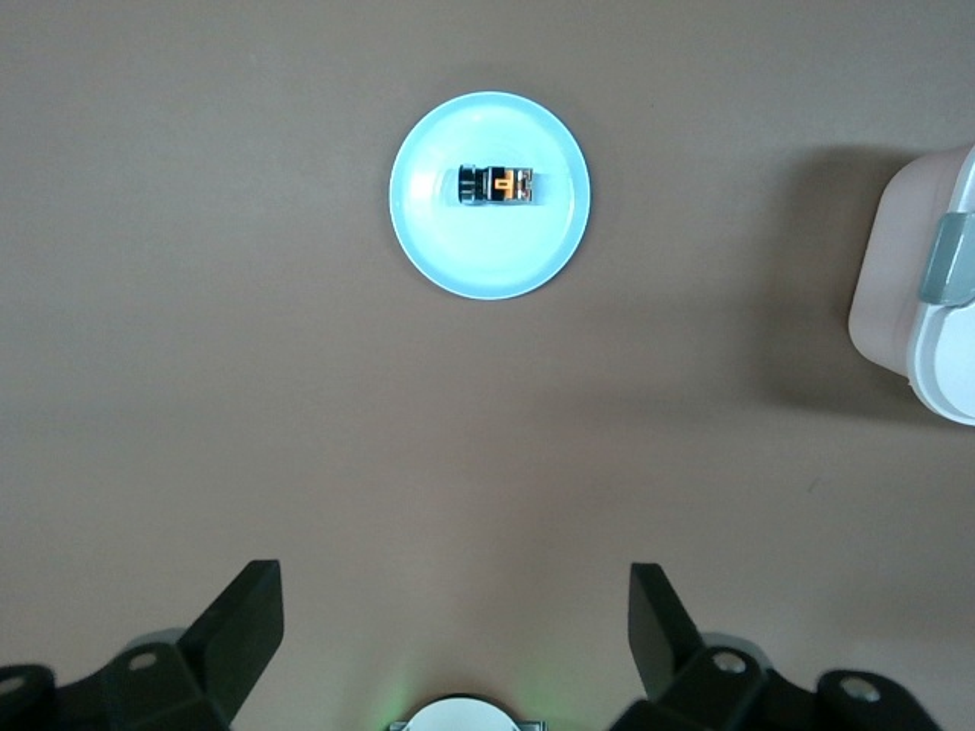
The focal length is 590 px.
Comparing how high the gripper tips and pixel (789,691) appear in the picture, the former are higher.
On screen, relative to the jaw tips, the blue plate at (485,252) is higher.
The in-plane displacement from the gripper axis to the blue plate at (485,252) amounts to 3 mm to the right and 142 mm up.
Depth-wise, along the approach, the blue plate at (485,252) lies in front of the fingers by 420 mm.
